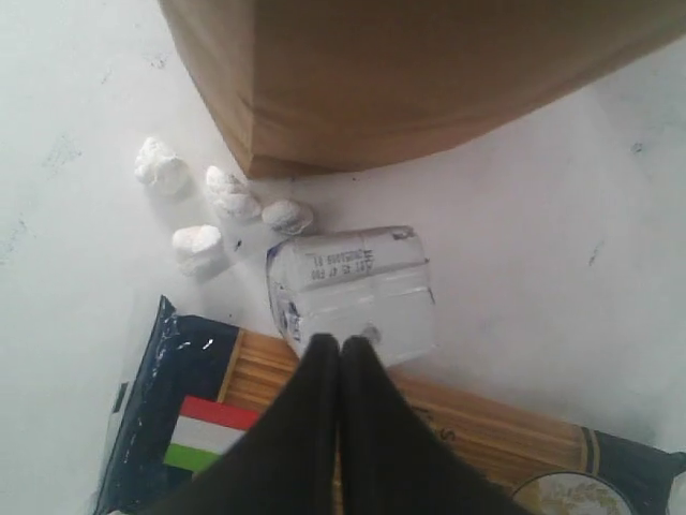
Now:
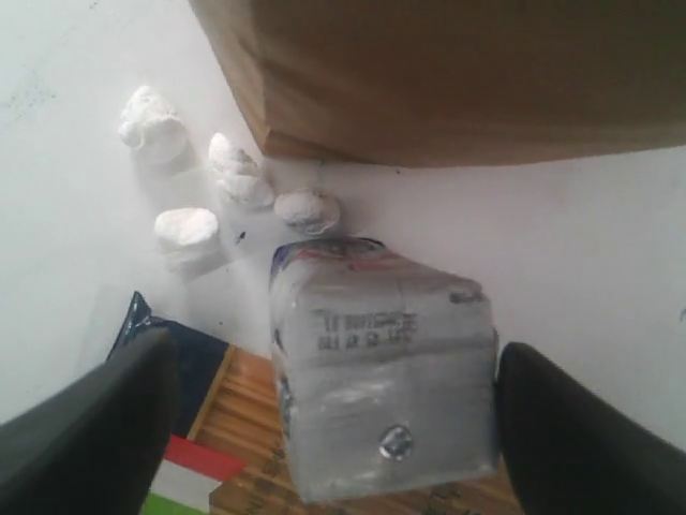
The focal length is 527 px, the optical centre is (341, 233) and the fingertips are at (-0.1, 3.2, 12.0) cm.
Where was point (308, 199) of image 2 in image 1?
[287, 205]
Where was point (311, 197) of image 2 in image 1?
[289, 204]
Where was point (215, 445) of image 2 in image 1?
[240, 405]
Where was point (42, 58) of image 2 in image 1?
[68, 126]
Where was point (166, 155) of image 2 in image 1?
[174, 186]
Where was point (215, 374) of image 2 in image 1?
[232, 350]
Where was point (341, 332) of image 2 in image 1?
[325, 266]
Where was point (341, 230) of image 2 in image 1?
[315, 229]
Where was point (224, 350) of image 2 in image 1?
[236, 332]
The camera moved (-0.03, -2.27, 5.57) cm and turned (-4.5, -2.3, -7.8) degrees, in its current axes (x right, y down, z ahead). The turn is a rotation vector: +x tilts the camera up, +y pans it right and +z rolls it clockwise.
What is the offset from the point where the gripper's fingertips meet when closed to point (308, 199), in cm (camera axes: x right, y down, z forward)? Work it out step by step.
In image 1: (287, 205)
Lens distortion: small
With the camera's turn undone = (287, 205) rotated by (4.5, 2.3, 7.8) degrees = (315, 158)
Shift in y = 158 - 199 = -41 px
Pixels from centre = 158 - 233 = -75 px
Depth = (focal length * move down - pixels from centre * move ahead) / shift = (527 * (-2.27) - (-75) * 5.57) / (-41) = (-1196.29 - (-417.75)) / (-41) = -778.54 / (-41) = 19.0 cm
Right of the camera = (x - centre x) * depth / focal length = (308 - 341) * 19.0 / 527 = -1.2 cm
Down from the camera = (y - centre y) * depth / focal length = (199 - 233) * 19.0 / 527 = -1.2 cm
From the fingertips = (right, down, depth) - fingertips = (-1.2, -1.2, 19.0) - (-0.1, 3.2, 12.0) = (-1.1, -4.4, 7.0) cm
If I closed now, would that point be between the fingertips? no
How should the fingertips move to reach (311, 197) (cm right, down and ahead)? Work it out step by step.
In image 1: (289, 204)
Lens distortion: small
With the camera's turn undone = (289, 204) rotated by (4.5, 2.3, 7.8) degrees = (317, 157)
Shift in y = 157 - 197 = -40 px
Pixels from centre = 157 - 233 = -76 px
Depth = (focal length * move down - pixels from centre * move ahead) / shift = (527 * (-2.27) - (-76) * 5.57) / (-40) = (-1196.29 - (-423.32)) / (-40) = -772.97 / (-40) = 19.3 cm
Right of the camera = (x - centre x) * depth / focal length = (311 - 341) * 19.3 / 527 = -1.1 cm
Down from the camera = (y - centre y) * depth / focal length = (197 - 233) * 19.3 / 527 = -1.3 cm
From the fingertips = (right, down, depth) - fingertips = (-1.1, -1.3, 19.3) - (-0.1, 3.2, 12.0) = (-1.0, -4.5, 7.3) cm
If I closed now, would that point be between the fingertips? no
